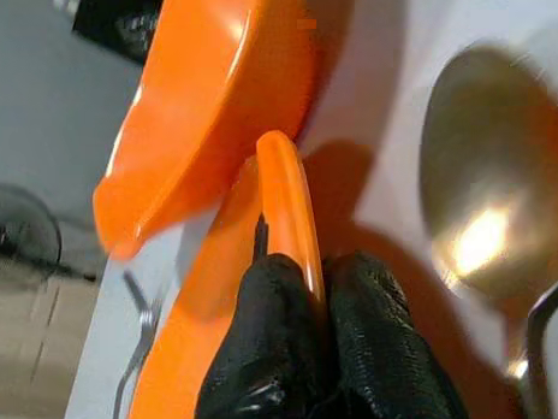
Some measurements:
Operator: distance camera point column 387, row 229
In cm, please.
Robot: 14
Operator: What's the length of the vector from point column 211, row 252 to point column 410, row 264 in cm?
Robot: 12
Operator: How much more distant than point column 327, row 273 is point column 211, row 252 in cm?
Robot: 13
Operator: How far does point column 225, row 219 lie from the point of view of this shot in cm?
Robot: 21
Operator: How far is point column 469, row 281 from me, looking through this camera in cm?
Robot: 10
